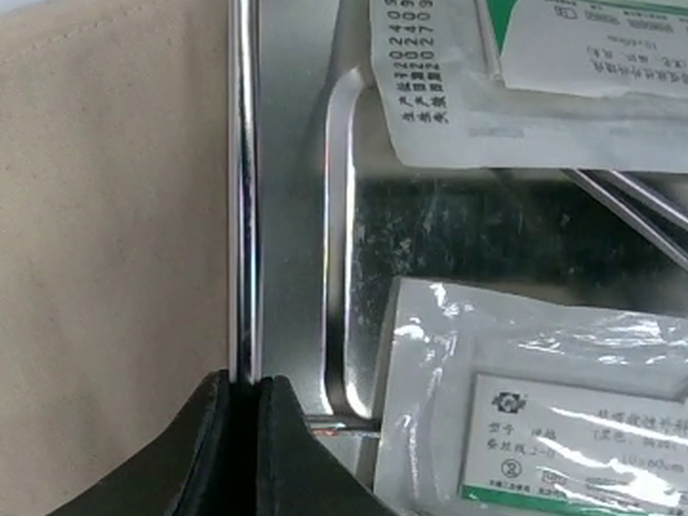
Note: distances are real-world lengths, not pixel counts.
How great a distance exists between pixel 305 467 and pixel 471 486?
0.070m

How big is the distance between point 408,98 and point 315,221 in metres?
0.031

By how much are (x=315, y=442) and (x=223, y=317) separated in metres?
0.077

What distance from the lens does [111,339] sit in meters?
0.167

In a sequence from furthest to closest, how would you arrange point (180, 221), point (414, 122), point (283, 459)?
1. point (180, 221)
2. point (414, 122)
3. point (283, 459)

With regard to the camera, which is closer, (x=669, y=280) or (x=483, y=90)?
(x=483, y=90)

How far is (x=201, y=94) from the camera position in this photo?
0.171 metres

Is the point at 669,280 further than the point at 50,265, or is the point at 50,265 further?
the point at 669,280

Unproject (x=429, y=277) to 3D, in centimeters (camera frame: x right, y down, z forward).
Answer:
(1.9, 0.4, 16.7)

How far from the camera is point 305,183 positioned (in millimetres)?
158

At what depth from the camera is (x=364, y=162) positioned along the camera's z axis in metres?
0.162

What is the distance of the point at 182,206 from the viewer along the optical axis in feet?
0.562

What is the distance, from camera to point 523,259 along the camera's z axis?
0.174m

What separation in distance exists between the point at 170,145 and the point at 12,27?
4.1cm

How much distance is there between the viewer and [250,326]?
0.123 metres

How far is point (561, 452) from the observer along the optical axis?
0.156 m

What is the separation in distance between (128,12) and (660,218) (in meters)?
0.131

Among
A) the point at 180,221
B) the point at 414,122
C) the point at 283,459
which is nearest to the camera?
the point at 283,459

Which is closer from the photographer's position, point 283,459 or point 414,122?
point 283,459

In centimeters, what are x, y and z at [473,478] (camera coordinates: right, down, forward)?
(2.6, 4.5, 15.3)

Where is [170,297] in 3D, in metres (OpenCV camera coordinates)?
(-0.040, 0.009, 0.171)

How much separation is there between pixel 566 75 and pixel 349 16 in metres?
0.046

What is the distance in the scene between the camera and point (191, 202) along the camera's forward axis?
172mm
